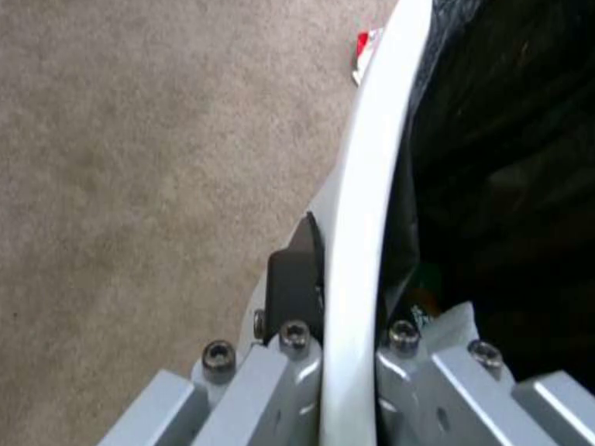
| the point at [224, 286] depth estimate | 44 centimeters |
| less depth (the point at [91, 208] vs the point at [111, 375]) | The point at [111, 375] |
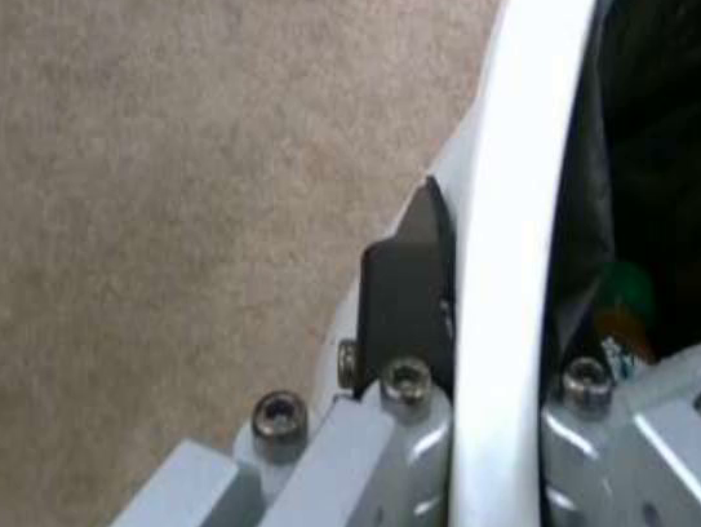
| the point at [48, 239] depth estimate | 44 centimeters |
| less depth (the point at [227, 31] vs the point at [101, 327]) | The point at [101, 327] |
